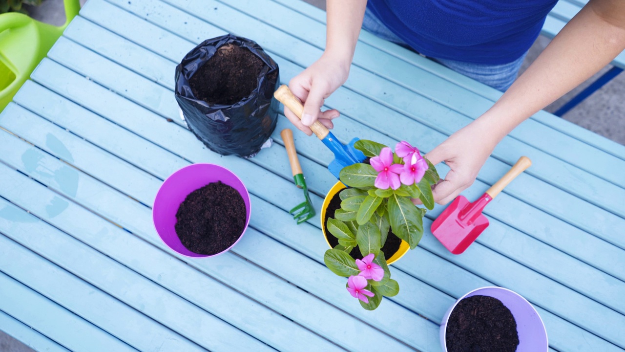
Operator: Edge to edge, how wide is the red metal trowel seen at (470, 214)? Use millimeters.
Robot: Around 70 mm across.
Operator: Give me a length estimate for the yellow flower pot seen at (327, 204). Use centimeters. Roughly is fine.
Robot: It's about 14 cm long.
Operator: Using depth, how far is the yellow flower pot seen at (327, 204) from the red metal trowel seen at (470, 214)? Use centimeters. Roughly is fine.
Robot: I get 25 cm.
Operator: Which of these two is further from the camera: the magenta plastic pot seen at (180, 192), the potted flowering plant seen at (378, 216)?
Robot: The magenta plastic pot sits farther back.
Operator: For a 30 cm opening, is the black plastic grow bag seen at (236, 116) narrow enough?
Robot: Yes.
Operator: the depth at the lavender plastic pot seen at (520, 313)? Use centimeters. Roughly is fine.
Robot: It's roughly 67 cm from the lens.
